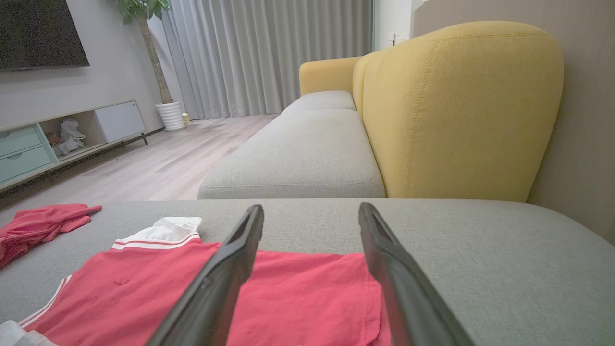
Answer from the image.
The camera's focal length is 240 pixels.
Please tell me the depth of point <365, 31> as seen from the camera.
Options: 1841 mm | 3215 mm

3215 mm

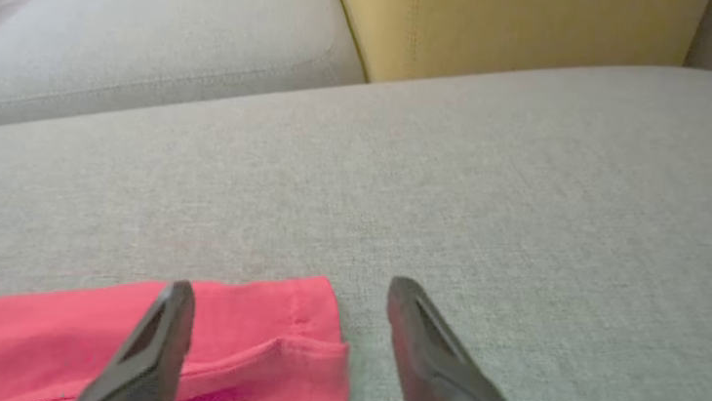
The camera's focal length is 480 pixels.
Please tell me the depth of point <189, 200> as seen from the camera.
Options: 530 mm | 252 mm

252 mm

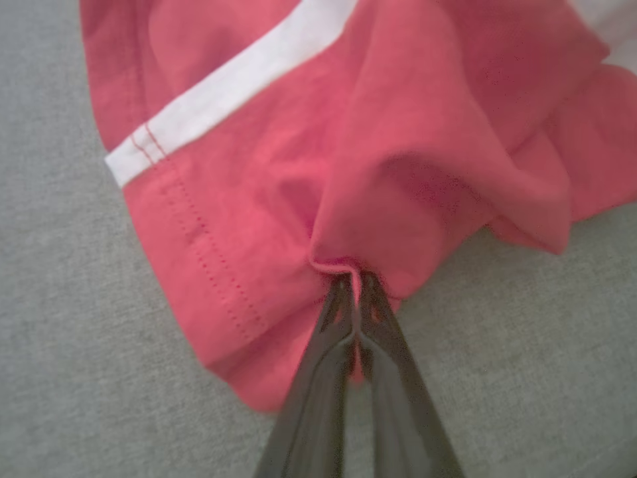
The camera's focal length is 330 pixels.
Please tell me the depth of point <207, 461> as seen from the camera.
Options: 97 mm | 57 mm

97 mm

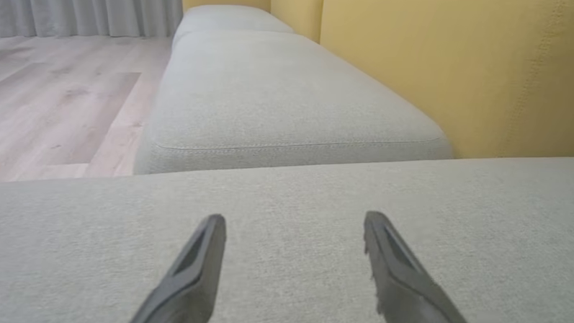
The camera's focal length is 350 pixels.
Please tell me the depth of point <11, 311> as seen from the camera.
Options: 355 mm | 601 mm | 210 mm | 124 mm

210 mm

